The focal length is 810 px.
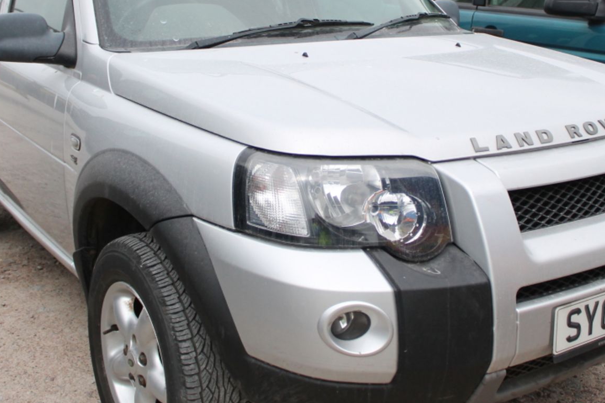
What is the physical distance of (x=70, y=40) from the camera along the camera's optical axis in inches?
108

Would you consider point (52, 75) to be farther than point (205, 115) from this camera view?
Yes

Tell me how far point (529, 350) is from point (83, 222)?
1.45 meters

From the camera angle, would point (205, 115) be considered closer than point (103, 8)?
Yes

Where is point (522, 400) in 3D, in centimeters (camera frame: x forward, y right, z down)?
(281, 76, 69)

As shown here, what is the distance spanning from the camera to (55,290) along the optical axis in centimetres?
383

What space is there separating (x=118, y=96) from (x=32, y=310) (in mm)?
1515

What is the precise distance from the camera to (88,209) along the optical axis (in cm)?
259

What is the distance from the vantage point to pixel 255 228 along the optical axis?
6.33 feet

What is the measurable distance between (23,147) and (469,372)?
6.74 feet

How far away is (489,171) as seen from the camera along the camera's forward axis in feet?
6.38

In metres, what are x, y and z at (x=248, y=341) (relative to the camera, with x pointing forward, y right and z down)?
(1.95, -0.13, 0.33)

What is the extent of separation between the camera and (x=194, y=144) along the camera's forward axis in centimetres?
210

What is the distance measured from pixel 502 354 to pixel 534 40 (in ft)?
9.85

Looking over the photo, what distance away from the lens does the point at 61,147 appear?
110 inches

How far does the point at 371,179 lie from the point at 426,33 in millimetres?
1400

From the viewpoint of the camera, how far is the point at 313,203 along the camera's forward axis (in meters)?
1.90

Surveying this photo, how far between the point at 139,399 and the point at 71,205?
2.44 feet

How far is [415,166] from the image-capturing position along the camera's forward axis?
6.35 feet

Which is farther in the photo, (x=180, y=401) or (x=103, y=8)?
(x=103, y=8)

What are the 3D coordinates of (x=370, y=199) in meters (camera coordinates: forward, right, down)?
(1.91, 0.16, 0.00)
